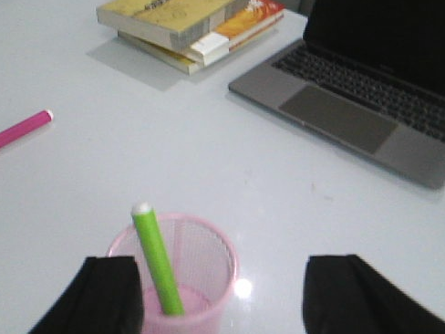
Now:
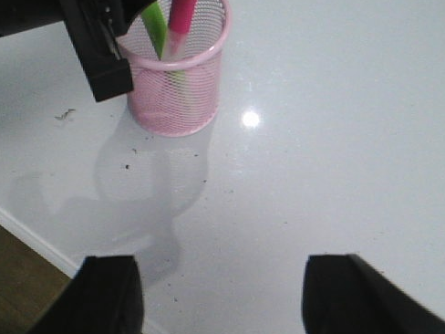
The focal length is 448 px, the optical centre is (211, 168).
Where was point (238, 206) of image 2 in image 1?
out of view
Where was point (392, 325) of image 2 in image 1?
on the gripper
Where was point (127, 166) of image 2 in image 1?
out of view
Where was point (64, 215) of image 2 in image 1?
out of view
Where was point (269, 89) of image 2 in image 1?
[273, 332]
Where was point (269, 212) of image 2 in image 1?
out of view
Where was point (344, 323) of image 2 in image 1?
on the gripper
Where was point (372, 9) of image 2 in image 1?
[377, 246]
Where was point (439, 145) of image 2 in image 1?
out of view
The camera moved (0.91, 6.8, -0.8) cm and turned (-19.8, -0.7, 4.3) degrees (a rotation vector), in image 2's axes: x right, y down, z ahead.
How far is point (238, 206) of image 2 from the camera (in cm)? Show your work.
In image 1: out of view, so can't triangulate
Estimated depth ≈ 35.8 cm
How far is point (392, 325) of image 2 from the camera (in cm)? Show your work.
In image 1: it moves with the camera, so can't triangulate
Estimated depth ≈ 8.1 cm
